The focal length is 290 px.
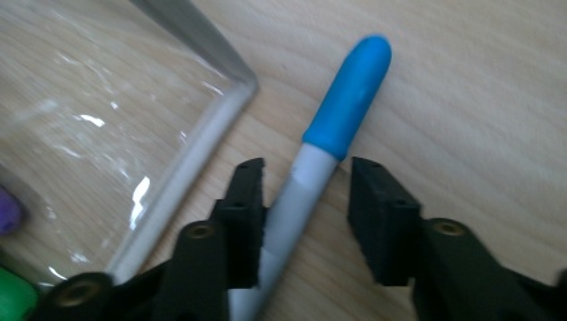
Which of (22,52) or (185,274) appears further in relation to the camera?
(22,52)

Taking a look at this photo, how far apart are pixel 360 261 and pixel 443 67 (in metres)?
0.082

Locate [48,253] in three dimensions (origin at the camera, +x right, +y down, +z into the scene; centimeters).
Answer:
(-10.2, 4.1, 12.6)

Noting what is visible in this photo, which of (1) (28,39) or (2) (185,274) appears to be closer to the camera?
(2) (185,274)

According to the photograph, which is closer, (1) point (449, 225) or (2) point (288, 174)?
(1) point (449, 225)

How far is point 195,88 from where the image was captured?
12.6cm

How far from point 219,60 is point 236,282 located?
0.071 m

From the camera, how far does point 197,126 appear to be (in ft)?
0.396

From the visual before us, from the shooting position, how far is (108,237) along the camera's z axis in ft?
0.403

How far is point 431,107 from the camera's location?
112 millimetres

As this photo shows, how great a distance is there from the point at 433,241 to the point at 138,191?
0.369ft

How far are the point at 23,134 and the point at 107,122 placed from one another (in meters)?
0.044

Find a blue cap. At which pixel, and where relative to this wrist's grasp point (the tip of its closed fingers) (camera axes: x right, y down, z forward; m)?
[334,126], offset (0.010, -0.019, -0.009)

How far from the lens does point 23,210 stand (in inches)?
5.13

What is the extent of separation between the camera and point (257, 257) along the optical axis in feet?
0.236

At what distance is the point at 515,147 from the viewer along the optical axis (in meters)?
0.106

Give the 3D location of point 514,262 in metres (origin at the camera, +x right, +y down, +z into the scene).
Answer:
(0.081, 0.036, 0.101)

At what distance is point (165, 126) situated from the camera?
0.126 meters
